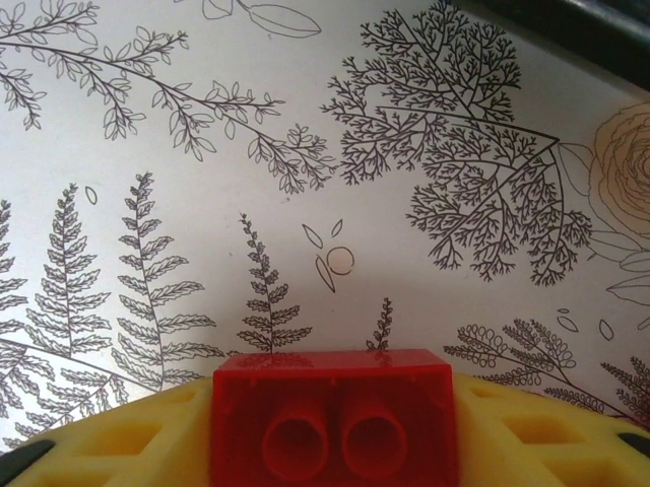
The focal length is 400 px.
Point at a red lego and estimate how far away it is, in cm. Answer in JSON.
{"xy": [319, 418], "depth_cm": 7.5}
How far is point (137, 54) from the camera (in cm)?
10.8
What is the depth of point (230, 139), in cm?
10.6
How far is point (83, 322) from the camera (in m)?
0.101
